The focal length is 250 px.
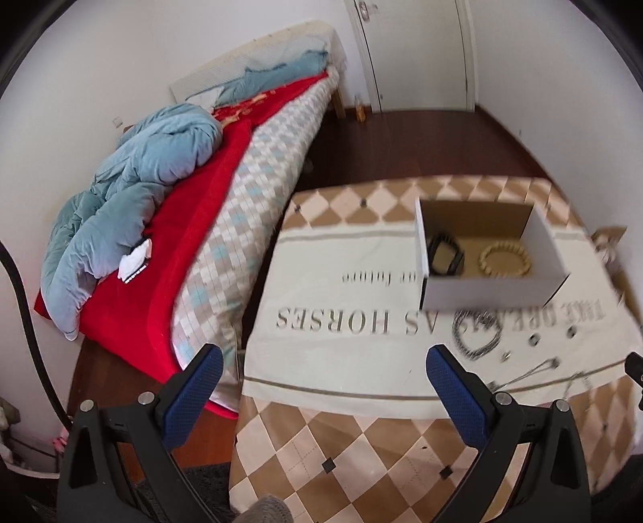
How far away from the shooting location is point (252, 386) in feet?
0.886

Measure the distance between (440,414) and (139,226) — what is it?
2.225 feet

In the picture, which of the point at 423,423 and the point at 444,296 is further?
the point at 444,296

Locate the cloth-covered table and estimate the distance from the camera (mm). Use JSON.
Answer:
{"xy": [362, 463], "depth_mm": 192}

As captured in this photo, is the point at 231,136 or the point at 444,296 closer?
the point at 444,296

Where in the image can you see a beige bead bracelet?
(505,262)

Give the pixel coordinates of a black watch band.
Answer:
(444, 262)

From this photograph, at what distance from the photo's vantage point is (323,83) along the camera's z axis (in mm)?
1093

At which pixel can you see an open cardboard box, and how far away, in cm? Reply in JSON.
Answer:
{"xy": [494, 292], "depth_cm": 21.7}

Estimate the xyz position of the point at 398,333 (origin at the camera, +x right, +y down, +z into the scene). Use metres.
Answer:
(0.085, 0.069, 0.267)

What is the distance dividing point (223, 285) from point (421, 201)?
32.6 cm

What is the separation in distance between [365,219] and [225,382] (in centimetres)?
34.6

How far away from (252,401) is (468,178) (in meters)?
0.508

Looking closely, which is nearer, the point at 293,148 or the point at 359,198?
the point at 359,198

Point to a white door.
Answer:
(414, 52)

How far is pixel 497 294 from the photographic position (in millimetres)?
220

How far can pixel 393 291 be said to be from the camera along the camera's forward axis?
299 mm

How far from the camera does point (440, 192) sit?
382 mm

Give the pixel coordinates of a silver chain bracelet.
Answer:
[476, 336]

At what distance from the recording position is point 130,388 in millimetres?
835

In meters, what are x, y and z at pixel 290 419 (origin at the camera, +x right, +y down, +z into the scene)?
(-0.036, 0.161, 0.237)

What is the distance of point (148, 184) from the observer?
20.92 inches

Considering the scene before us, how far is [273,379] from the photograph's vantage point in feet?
0.886
